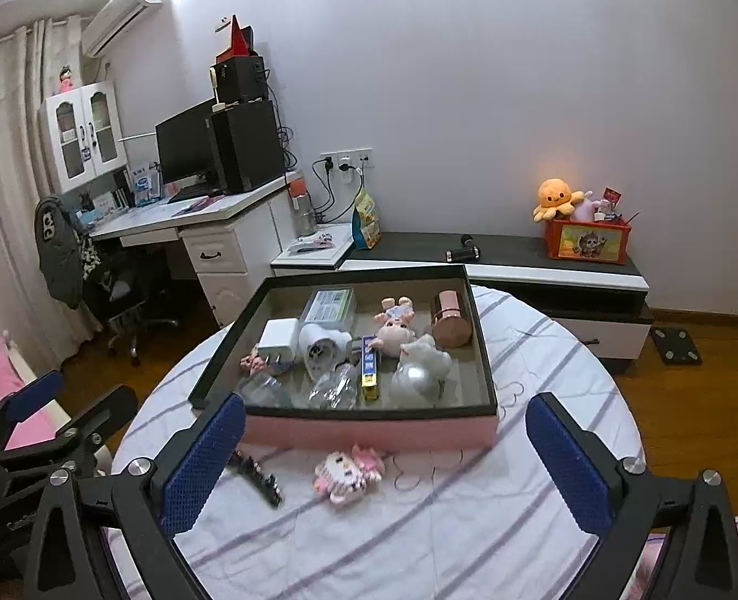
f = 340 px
<question>How far is the spot at (475, 51) from where the picture was taken?
[a] 55 cm [b] 98 cm</question>
<answer>b</answer>
<question>Is it the case that the spot at (537, 264) is closer to the camera than the spot at (193, 293)?
[a] No [b] Yes</question>
<answer>b</answer>
<question>From this vantage point, how far off is the spot at (519, 548)?
[a] 9 cm [b] 4 cm [c] 17 cm</question>
<answer>c</answer>
<question>Depth of the spot at (353, 197) from the viewer?
[a] 147 cm [b] 876 cm [c] 483 cm [d] 266 cm</question>
<answer>a</answer>
